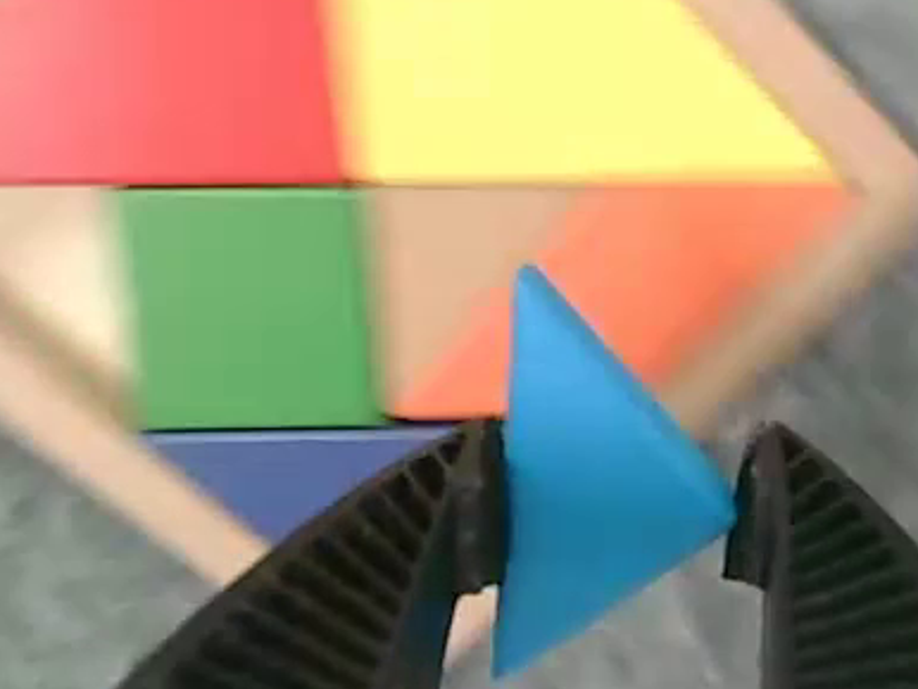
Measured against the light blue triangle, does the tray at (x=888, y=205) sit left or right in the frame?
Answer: Right.
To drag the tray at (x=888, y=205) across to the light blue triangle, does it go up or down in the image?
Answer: Down.
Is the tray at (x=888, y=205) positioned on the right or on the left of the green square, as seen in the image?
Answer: Right.
